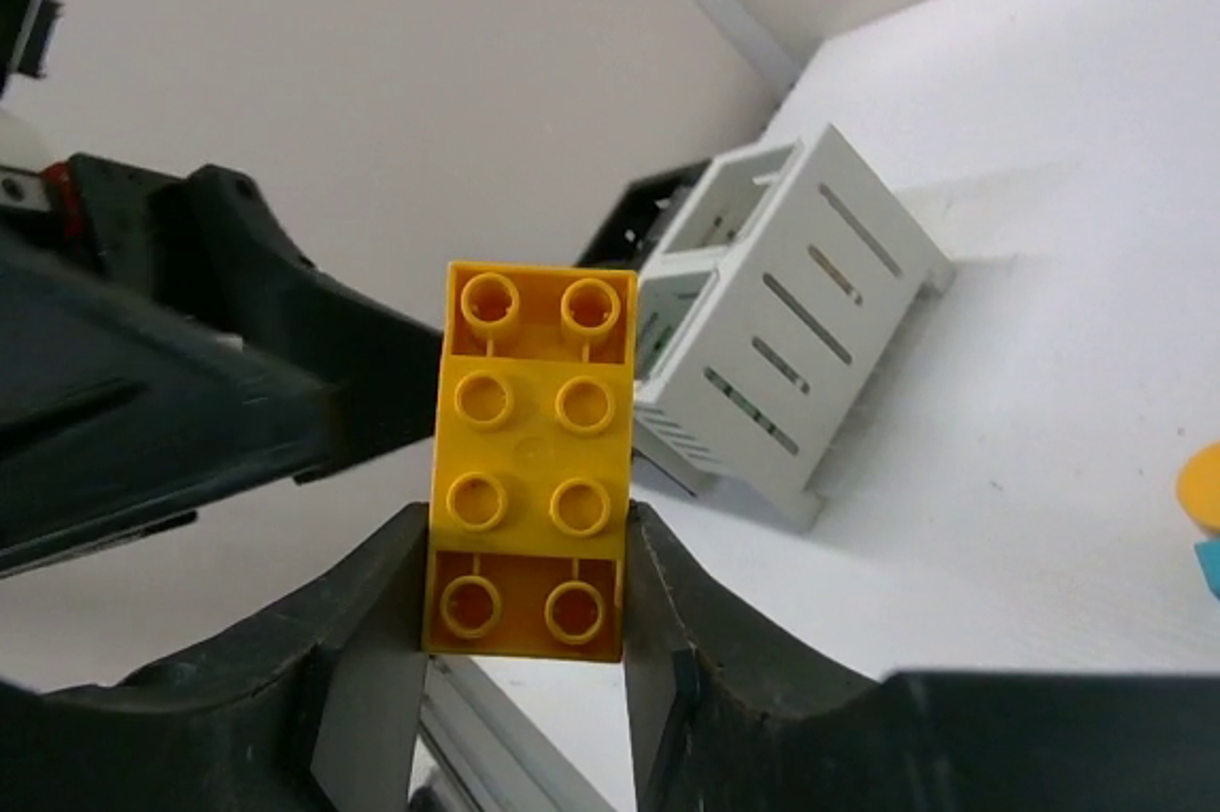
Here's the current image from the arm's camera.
(1) If the image were cropped to keep only x < width / 2, would the part of the white container at column 795, row 339 be cut out?
Solution: Yes
(2) Relative to the white container at column 795, row 339, is steering to the right a move away from or toward it?
Solution: Toward
